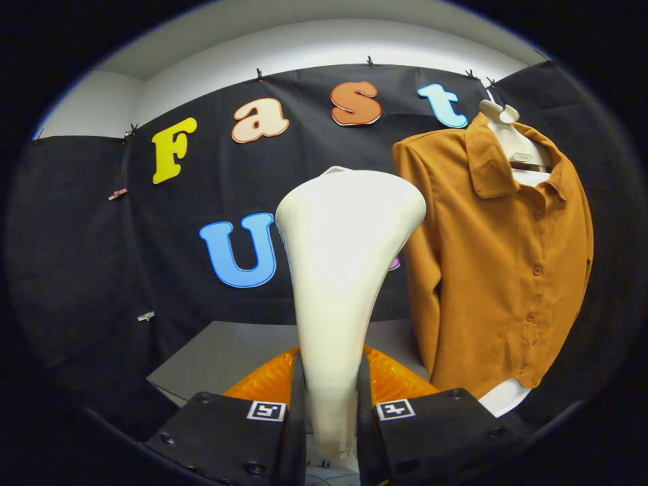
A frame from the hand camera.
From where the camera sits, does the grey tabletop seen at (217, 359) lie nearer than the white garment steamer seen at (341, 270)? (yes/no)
no
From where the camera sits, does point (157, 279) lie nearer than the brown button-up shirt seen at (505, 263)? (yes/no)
no
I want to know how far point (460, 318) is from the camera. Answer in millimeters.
265 mm
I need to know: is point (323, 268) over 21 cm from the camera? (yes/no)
no
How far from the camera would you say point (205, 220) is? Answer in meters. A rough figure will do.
0.86 m
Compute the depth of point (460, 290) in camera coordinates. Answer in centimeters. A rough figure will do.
26 cm
